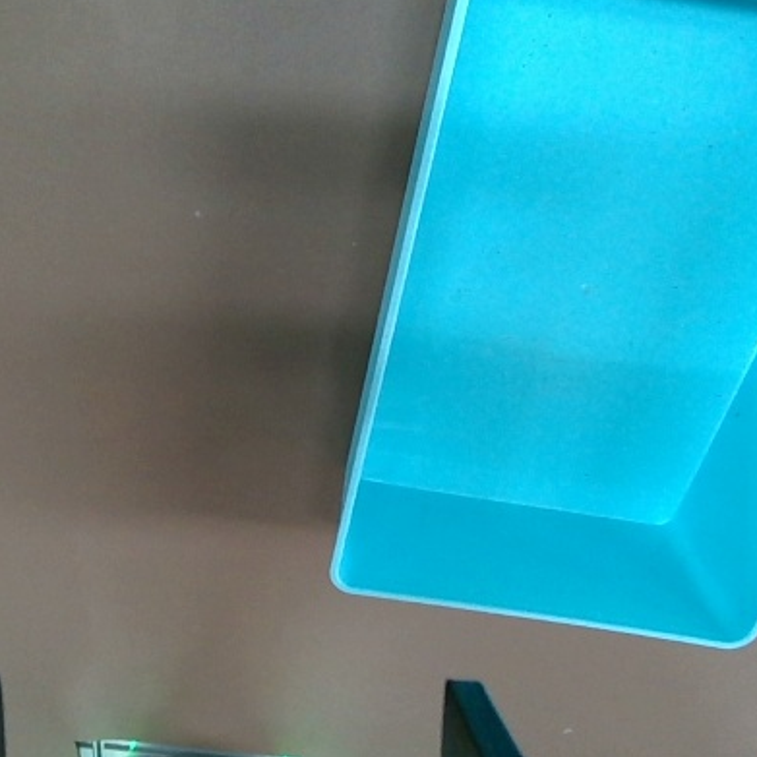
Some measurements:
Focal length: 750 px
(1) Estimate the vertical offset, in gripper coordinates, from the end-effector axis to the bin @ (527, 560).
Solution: The gripper should go 2.1 inches down.
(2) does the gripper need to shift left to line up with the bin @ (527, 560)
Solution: No.
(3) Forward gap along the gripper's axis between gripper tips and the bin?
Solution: Looks like 11.0 inches.
